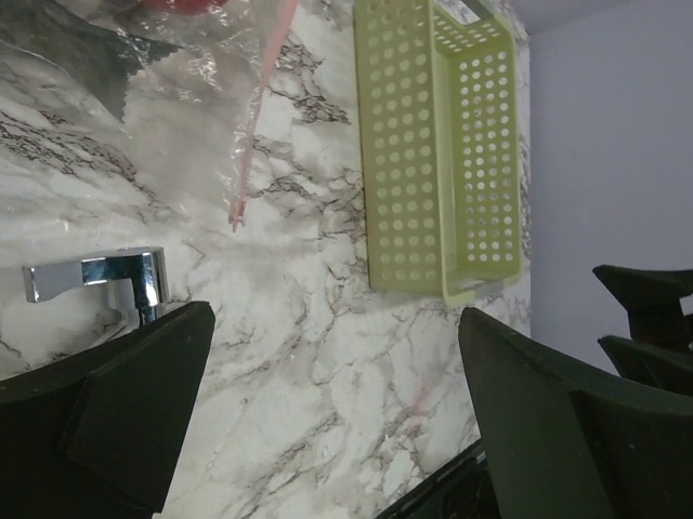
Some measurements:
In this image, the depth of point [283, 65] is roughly 323 mm.
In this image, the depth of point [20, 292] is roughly 195 mm.
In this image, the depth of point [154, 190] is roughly 244 mm.
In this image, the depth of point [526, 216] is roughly 804 mm.
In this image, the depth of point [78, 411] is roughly 77 mm.
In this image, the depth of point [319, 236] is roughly 353 mm.
